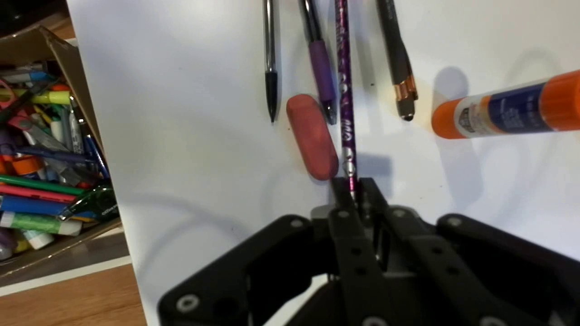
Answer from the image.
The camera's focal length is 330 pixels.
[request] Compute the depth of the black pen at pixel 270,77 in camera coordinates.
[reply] 216 millimetres
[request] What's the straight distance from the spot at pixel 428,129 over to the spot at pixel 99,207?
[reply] 397 millimetres
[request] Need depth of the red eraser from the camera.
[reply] 215 millimetres
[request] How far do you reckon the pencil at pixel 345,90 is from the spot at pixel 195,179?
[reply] 112 millimetres
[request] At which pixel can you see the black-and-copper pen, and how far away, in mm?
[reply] 397,64, 230 millimetres
